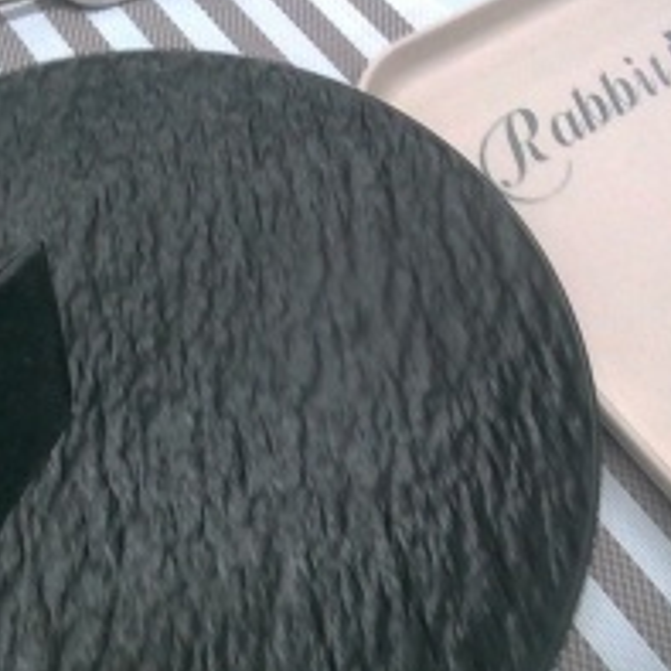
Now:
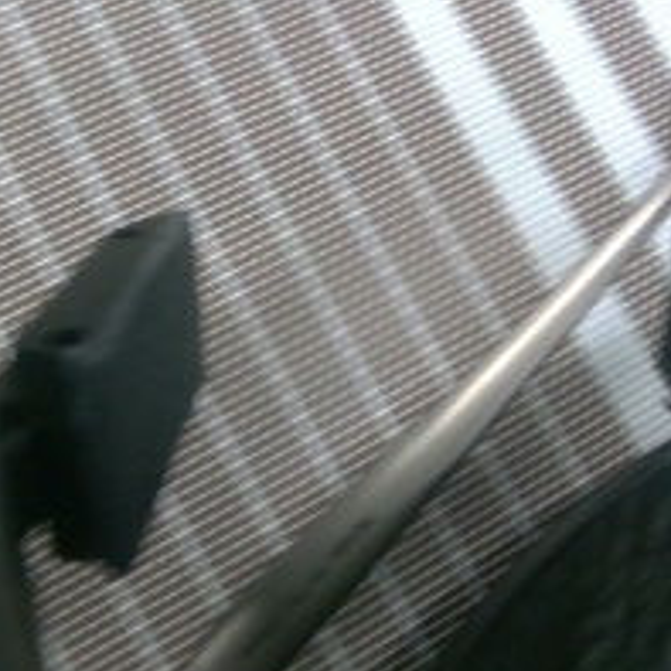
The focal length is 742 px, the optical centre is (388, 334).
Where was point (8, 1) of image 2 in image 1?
out of view
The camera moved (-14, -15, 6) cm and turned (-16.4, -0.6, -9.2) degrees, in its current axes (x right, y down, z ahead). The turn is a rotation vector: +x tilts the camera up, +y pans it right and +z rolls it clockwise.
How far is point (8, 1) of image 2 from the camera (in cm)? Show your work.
In image 1: out of view, so can't triangulate
Estimated depth ≈ 12.9 cm
